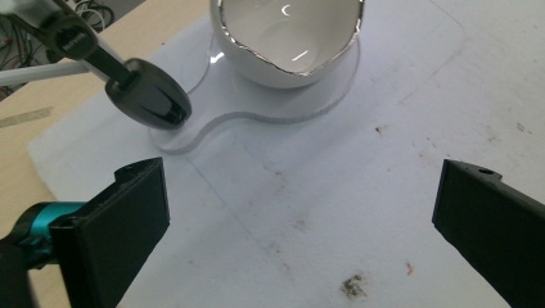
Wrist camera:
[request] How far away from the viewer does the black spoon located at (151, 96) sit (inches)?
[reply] Roughly 8.6 in
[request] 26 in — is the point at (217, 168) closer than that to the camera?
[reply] Yes
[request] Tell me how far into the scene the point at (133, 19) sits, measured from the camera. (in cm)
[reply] Roughly 36.5 cm
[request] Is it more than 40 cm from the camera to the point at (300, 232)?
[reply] No
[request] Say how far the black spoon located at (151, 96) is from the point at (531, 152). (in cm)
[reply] Roughly 36.5 cm
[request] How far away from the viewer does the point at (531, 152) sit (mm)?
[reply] Roughly 280 mm
